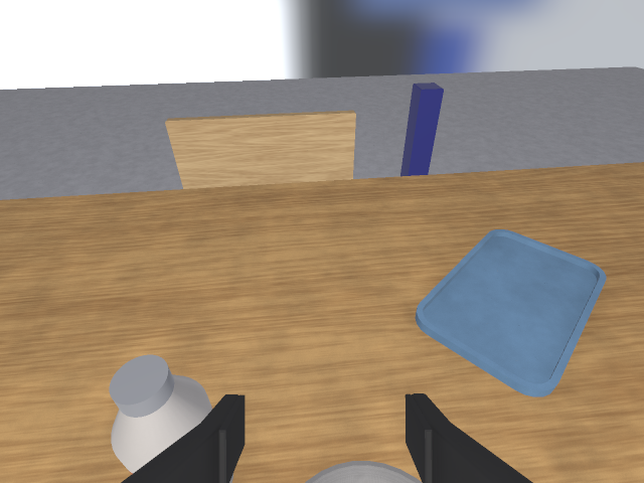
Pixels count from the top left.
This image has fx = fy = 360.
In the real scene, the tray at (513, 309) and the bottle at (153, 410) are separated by 383 millimeters, point to point.
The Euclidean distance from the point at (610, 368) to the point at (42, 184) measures 2725 millimeters.
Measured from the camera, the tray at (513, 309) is 412 millimeters away.
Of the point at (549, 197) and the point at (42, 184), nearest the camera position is the point at (549, 197).
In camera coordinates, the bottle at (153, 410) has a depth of 191 millimeters.
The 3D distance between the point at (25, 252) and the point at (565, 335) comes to 704 millimeters.
